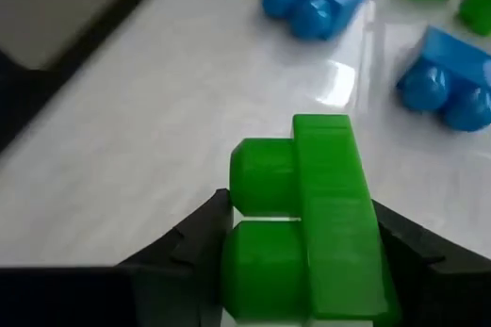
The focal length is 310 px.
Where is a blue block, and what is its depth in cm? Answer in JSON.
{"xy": [456, 81], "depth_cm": 20.0}
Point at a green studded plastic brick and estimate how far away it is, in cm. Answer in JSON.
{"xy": [305, 269], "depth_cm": 7.5}
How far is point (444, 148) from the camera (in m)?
0.206
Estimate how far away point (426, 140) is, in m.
0.206
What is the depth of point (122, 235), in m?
0.141
